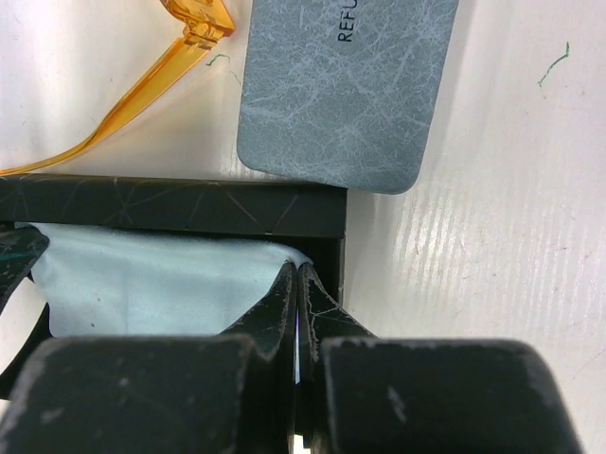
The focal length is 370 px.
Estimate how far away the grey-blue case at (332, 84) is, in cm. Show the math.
Physical size: about 6.4 cm
Endpoints: (244, 73), (434, 98)
Size in the image = sqrt((434 - 244)^2 + (98 - 73)^2) = 192 px
Distance = focal length * physical size / size in the image = 370 * 6.4 / 192 = 12.3 cm
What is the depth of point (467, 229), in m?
0.15
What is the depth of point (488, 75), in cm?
14.3
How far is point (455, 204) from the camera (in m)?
0.15
